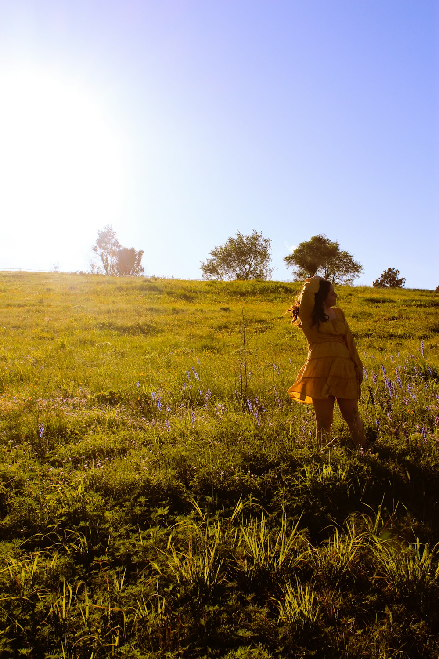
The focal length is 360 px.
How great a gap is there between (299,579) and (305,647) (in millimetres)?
408

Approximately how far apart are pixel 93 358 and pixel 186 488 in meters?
6.36

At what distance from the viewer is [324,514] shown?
317 centimetres

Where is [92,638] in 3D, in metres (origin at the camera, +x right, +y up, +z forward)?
(-0.74, -1.81, 2.10)

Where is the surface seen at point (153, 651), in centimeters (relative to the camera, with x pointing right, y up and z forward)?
(-37, -181, 201)

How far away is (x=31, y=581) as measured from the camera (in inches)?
96.0

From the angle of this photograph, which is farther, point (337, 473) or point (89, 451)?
point (89, 451)

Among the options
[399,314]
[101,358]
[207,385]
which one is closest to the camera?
[207,385]

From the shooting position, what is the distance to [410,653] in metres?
1.97

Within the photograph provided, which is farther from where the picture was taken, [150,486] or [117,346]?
[117,346]

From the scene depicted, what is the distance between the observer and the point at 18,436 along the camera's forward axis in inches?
195

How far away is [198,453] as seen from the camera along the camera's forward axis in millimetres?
4211

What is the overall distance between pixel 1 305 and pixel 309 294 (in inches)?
671

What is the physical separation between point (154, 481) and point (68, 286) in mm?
22033

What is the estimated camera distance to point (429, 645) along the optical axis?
1.99 m

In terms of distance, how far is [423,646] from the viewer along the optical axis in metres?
1.98

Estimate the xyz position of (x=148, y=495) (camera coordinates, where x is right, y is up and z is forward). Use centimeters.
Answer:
(-71, -164, 355)

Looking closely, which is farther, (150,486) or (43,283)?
(43,283)

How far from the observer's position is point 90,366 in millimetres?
8617

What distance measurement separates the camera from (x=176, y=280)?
92.5ft

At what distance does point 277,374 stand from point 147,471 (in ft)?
12.5

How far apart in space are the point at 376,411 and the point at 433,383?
6.10 feet

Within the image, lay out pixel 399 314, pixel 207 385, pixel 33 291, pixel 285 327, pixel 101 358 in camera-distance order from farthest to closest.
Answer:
pixel 33 291 → pixel 399 314 → pixel 285 327 → pixel 101 358 → pixel 207 385
